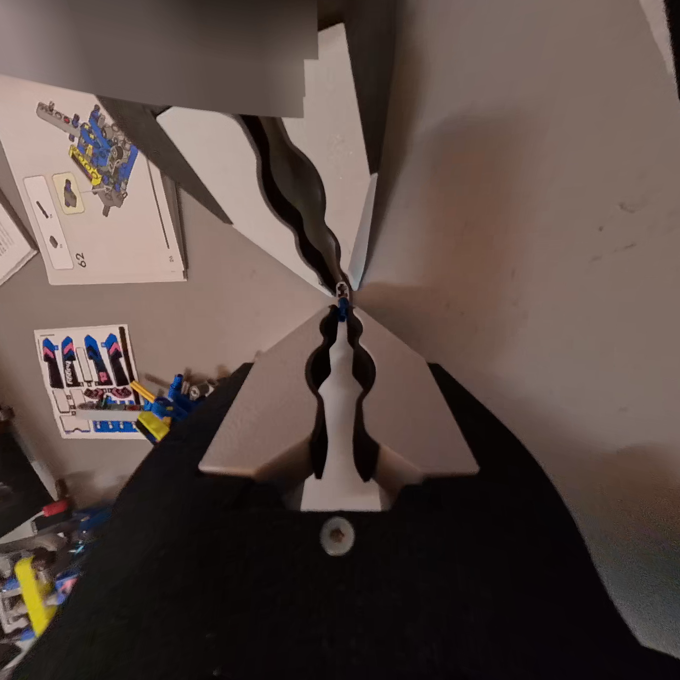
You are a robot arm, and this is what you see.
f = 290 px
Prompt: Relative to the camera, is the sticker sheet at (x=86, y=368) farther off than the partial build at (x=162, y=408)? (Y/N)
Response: Y.

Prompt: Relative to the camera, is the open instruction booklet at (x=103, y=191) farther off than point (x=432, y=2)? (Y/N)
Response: Y.

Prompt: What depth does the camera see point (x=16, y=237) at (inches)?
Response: 7.6 in.

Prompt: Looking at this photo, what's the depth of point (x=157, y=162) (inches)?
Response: 4.0 in.

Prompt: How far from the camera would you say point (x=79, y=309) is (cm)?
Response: 19.9 cm.

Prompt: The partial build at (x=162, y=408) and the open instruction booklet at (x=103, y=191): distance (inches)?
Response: 5.3 in.

